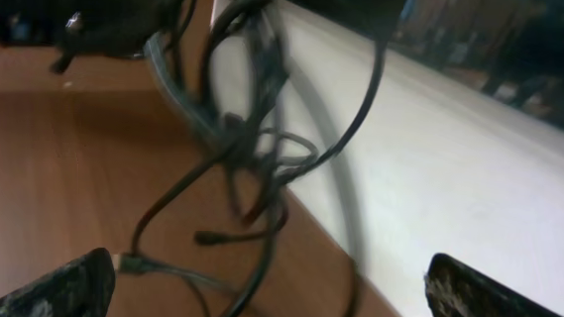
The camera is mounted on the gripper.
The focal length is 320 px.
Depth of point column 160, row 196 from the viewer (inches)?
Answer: 26.8 in
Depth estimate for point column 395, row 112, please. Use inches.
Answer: 21.7 in
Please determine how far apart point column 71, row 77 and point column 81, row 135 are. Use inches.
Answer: 10.5 in
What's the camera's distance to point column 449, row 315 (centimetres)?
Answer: 8.7 cm
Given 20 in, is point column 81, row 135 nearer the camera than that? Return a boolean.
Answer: false
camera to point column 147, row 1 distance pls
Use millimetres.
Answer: 160 mm
